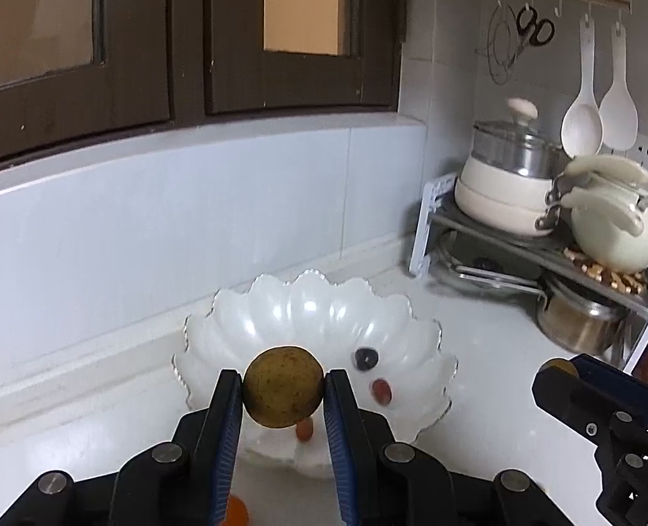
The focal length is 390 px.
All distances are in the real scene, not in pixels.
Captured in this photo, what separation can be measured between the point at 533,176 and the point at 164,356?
0.539 m

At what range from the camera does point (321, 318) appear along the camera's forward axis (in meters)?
0.482

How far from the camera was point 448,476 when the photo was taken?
0.069 metres

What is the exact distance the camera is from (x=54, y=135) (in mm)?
311

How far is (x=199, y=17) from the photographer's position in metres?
0.358

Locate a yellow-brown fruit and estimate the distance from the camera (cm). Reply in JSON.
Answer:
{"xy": [283, 388], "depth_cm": 11.2}

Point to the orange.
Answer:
[232, 521]

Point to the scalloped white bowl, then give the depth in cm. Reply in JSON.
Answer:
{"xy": [418, 324], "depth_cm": 43.6}

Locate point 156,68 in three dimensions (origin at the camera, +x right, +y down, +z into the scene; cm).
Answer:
(-17.7, -21.8, 35.6)

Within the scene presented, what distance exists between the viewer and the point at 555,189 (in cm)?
48.6

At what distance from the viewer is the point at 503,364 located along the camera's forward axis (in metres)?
0.466

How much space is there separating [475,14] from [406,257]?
0.474 meters

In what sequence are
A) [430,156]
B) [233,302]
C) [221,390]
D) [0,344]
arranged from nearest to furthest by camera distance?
[221,390] < [0,344] < [233,302] < [430,156]

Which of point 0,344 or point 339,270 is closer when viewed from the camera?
point 0,344

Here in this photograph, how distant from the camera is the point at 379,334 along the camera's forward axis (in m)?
0.459

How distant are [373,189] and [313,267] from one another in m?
0.149

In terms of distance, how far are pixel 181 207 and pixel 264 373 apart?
0.311 metres

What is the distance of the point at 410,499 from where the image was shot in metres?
0.063

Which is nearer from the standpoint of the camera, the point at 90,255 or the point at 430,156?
the point at 90,255

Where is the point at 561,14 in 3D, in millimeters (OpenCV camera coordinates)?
(364, -371, 404)
